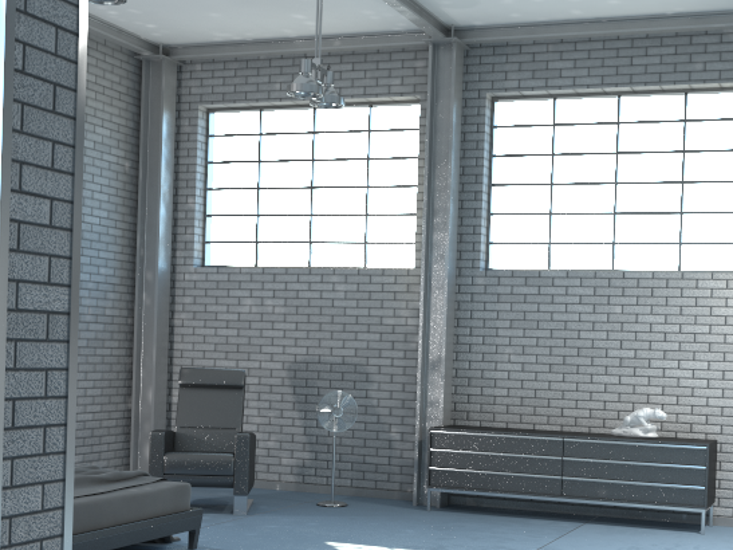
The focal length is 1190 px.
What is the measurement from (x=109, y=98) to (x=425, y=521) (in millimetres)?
4776

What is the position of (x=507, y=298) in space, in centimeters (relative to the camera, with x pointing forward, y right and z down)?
(997, 119, 20)

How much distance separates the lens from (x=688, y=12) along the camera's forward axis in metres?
9.29

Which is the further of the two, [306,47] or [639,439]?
[306,47]

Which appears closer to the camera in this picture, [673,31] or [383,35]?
[673,31]

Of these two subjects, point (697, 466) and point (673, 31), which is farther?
point (673, 31)

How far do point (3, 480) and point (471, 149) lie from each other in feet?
25.2

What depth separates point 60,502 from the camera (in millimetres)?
3097

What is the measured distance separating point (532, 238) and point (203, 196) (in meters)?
3.22

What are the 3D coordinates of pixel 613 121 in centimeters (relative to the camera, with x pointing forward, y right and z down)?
(992, 206, -128)

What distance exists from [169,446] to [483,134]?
12.0 ft

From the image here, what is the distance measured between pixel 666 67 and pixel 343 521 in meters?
4.42

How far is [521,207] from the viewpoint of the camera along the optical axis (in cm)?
1018

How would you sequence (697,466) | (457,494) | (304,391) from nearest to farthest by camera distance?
(697,466)
(457,494)
(304,391)

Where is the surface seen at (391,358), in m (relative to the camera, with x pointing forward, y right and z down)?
(10.35, 0.22, 0.73)

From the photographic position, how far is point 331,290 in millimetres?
10620

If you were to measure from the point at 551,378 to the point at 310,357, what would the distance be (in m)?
2.23

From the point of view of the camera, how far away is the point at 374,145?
10.8 m

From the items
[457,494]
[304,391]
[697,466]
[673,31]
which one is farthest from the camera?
[304,391]

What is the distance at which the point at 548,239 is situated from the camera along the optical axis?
1004 centimetres

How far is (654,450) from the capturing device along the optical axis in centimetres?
887

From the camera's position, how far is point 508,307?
9.96m

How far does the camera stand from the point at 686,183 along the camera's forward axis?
31.6ft
